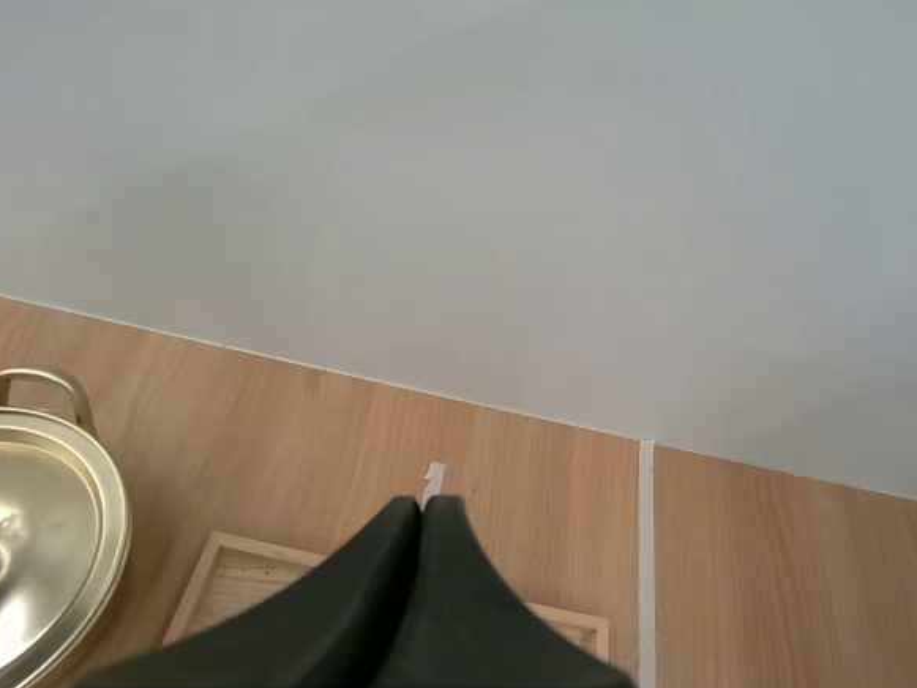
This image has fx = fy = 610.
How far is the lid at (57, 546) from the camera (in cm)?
33.4
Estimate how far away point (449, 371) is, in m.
0.47
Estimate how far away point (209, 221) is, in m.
0.38
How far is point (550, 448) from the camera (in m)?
0.49
